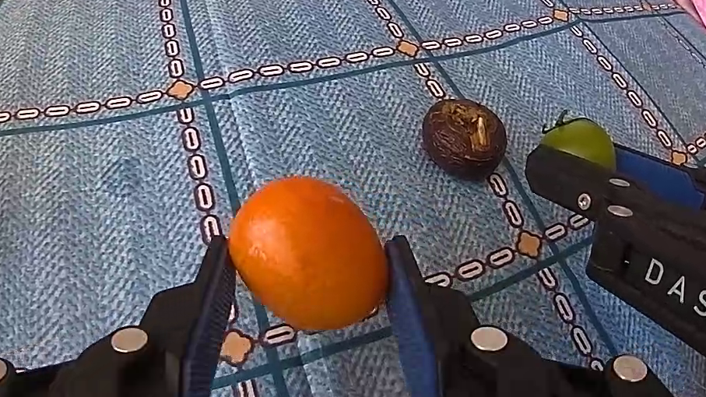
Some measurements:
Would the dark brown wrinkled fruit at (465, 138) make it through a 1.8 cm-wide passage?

nope

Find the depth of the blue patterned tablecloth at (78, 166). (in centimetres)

19.7 cm

